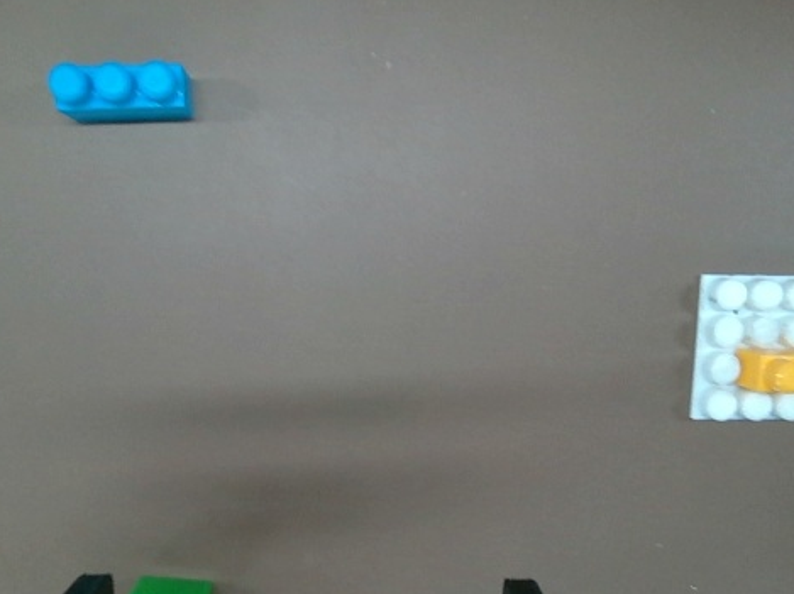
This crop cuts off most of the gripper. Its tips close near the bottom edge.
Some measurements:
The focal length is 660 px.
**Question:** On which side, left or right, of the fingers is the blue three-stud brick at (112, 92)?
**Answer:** left

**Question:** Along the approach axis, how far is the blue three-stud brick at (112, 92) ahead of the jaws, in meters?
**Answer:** 0.325 m

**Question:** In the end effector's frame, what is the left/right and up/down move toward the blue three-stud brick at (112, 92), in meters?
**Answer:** left 0.163 m; up 0.216 m

